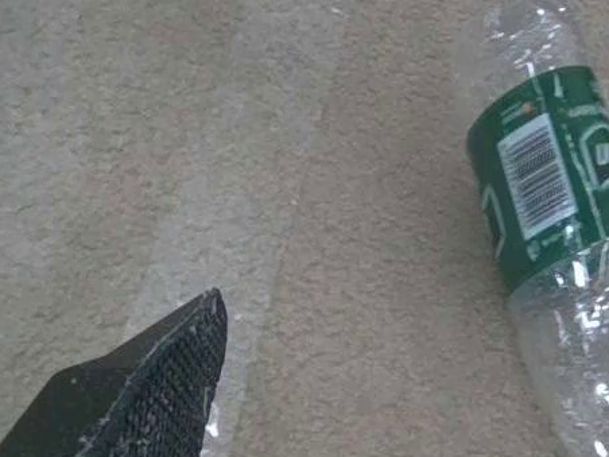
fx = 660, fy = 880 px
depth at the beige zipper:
Beige zipper not visible.
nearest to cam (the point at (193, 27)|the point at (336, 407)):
The point at (336, 407).
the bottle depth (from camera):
229 mm.
